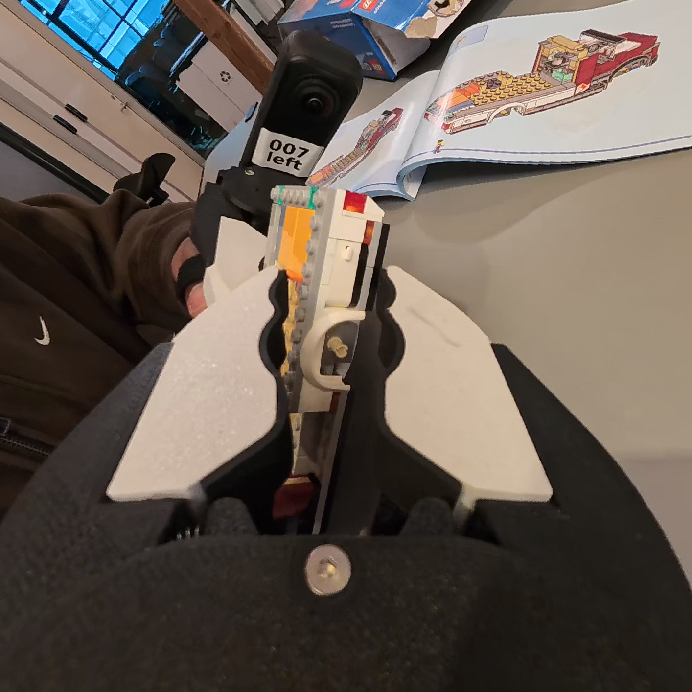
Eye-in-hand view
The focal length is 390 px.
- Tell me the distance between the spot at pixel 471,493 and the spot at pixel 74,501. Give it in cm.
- Close to 6.2 centimeters.
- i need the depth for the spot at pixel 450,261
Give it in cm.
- Roughly 23.5 centimeters.
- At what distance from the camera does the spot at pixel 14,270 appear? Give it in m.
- 0.309 meters.
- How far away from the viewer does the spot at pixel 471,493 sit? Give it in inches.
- Around 2.6 inches.
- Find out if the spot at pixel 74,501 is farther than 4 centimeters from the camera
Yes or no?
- yes
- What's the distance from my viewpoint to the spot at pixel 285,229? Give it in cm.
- I'd estimate 15.2 centimeters.
